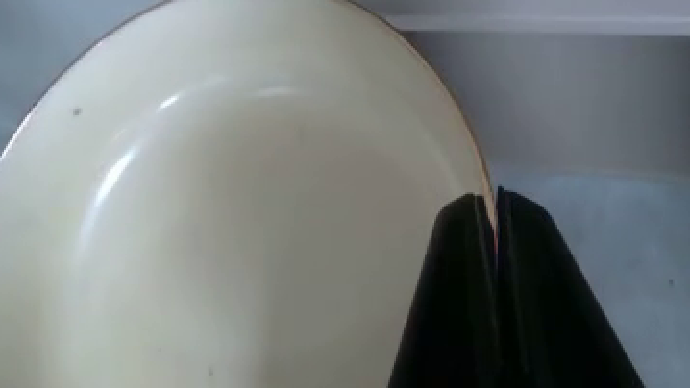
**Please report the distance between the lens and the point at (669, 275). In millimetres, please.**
Roughly 661mm.

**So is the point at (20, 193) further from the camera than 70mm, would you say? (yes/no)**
Yes.

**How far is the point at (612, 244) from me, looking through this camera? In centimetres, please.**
That's 69.2cm.

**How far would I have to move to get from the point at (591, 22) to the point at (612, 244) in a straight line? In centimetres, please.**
Roughly 40.8cm in a straight line.

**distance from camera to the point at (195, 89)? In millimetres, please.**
Somewhere near 179mm.

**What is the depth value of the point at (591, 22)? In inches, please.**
14.0in from the camera.

